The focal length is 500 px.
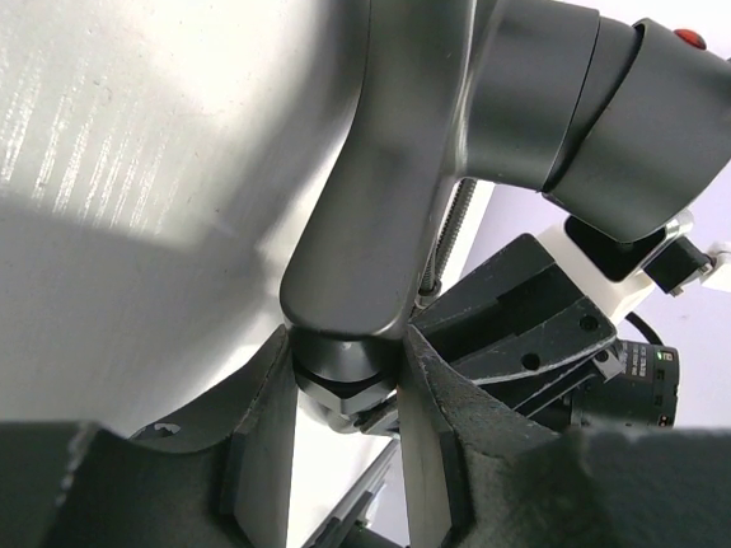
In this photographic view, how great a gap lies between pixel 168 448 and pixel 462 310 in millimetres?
179

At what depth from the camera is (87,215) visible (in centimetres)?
8.1

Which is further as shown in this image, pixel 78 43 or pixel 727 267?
pixel 727 267

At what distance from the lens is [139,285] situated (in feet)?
0.325

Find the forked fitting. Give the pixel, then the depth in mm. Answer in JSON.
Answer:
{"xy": [389, 192], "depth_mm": 118}

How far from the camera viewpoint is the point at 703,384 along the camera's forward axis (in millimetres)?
739

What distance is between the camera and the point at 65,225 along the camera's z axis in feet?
0.255

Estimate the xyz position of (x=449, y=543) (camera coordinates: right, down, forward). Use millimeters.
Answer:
(12, 40, 73)

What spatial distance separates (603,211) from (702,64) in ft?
0.137

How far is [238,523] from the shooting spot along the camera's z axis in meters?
0.068

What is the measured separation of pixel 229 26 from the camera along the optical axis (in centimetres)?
9.6

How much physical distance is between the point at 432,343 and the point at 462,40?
0.134 metres

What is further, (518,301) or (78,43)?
(518,301)

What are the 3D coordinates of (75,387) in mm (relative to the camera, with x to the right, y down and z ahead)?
(-56, 22, 92)

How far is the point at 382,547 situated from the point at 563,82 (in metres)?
0.529

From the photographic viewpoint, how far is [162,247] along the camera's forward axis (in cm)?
10.2

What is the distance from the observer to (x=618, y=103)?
12.2 cm

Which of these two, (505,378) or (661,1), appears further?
(661,1)
